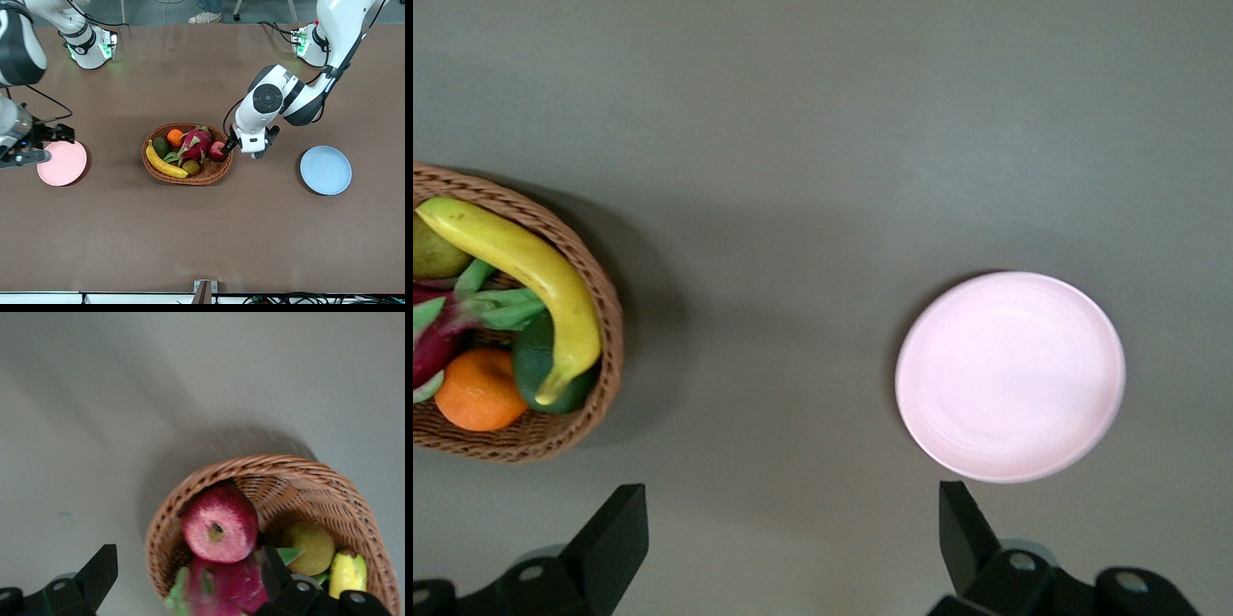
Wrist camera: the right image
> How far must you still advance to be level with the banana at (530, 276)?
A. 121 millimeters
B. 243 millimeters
B.
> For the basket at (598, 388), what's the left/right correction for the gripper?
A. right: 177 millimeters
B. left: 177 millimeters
B.
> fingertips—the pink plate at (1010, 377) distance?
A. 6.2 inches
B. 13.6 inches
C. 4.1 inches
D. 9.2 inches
B.
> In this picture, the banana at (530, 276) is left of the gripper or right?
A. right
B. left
B.
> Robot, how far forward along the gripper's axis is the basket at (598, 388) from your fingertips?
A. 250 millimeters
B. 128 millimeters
A.
